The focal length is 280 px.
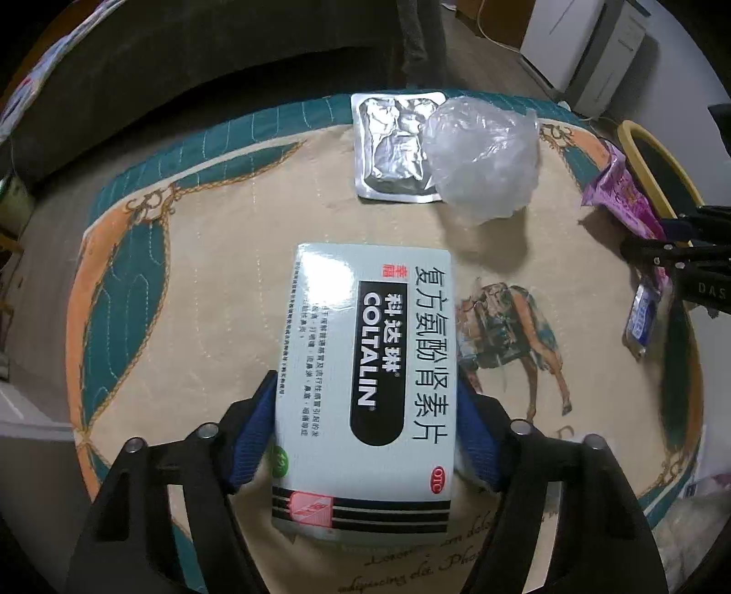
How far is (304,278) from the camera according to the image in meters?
0.117

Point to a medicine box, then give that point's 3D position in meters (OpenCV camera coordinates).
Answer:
[365,388], at (0.000, 0.032, 0.101)

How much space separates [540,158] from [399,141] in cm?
11.8

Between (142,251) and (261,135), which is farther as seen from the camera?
(261,135)

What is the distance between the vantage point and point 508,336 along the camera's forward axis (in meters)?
0.129

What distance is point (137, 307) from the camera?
0.419 ft

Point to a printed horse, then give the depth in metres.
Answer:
[516, 328], 0.130 metres

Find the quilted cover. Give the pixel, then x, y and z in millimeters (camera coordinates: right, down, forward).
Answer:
(205, 255), at (-91, -26, 139)

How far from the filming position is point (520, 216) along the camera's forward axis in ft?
0.496

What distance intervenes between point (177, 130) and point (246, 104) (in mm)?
201

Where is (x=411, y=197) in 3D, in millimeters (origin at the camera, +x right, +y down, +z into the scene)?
(26, -59, 151)

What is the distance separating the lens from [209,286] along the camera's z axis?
134mm

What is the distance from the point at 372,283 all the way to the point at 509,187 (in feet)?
0.244

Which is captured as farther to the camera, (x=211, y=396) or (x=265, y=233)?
(x=265, y=233)

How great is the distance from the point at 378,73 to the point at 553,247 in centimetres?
72.5

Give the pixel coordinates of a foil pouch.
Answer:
[392, 146]

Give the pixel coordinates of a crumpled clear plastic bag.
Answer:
(485, 155)

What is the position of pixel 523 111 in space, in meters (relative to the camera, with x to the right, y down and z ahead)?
(0.137, -0.166, 0.175)

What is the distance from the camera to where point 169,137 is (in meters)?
0.504

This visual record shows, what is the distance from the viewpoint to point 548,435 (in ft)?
0.364

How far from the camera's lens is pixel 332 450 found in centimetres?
9.3

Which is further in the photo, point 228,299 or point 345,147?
point 345,147
